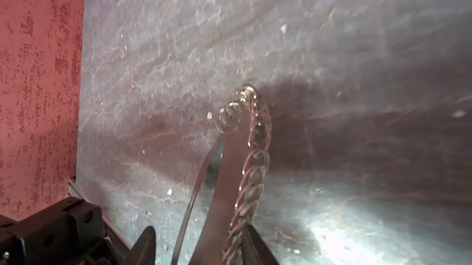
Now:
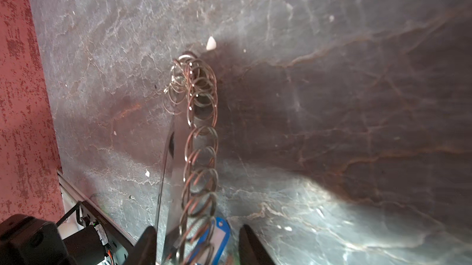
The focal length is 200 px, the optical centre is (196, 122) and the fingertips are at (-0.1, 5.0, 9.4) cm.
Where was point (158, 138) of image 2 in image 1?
[186, 161]
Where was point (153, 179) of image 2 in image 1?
[175, 197]
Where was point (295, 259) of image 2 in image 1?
out of view
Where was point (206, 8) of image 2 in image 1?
[245, 68]
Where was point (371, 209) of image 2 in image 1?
[364, 238]
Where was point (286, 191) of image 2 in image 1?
[297, 218]
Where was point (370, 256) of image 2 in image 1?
out of view
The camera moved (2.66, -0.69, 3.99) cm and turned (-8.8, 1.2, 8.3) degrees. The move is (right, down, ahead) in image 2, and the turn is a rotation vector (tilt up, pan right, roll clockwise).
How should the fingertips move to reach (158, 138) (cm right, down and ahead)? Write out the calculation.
Same point in image 1: (186, 161)
Lens distortion: small
Without the rotation = (186, 161) rotated by (8.8, -1.2, -8.3) degrees = (185, 131)
Shift in x = 185 - 158 = 27 px
Pixels from centre = 185 - 196 = -11 px
Depth = (focal length * move right - pixels from centre * move ahead) / shift = (200 * 2.66 - (-11) * 3.99) / 27 = (532 - (-43.89)) / 27 = 575.89 / 27 = 21.3 cm
Right of the camera = (x - centre x) * depth / focal length = (158 - 196) * 21.3 / 200 = -4.0 cm
Down from the camera = (y - centre y) * depth / focal length = (138 - 122) * 21.3 / 200 = 1.7 cm
From the fingertips = (right, down, depth) - fingertips = (-4.0, 1.7, 21.3) - (-0.1, 5.0, 9.4) = (-3.9, -3.3, 11.9) cm
Would the fingertips close on that exact spot? no
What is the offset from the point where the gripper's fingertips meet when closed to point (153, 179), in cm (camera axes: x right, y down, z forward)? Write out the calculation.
Same point in image 1: (175, 197)
Lens distortion: small
Without the rotation = (175, 197) rotated by (8.8, -1.2, -8.3) degrees = (180, 166)
Shift in x = 180 - 153 = 27 px
Pixels from centre = 180 - 196 = -16 px
Depth = (focal length * move right - pixels from centre * move ahead) / shift = (200 * 2.66 - (-16) * 3.99) / 27 = (532 - (-63.84)) / 27 = 595.84 / 27 = 22.1 cm
Right of the camera: about -4.7 cm
Down from the camera: about 5.9 cm
From the fingertips = (right, down, depth) - fingertips = (-4.7, 5.9, 22.1) - (-0.1, 5.0, 9.4) = (-4.6, 0.9, 12.7) cm
Would the fingertips close on that exact spot? no
